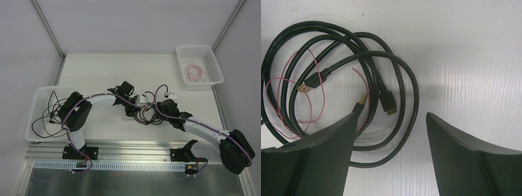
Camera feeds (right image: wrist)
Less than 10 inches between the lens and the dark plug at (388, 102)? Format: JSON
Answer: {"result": true}
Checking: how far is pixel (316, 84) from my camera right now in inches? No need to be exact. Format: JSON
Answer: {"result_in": 7}
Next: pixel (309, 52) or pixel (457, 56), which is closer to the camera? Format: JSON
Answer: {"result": "pixel (457, 56)"}
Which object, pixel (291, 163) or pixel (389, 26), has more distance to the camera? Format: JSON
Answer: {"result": "pixel (389, 26)"}
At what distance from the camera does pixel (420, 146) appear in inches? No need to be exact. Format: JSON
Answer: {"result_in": 7}
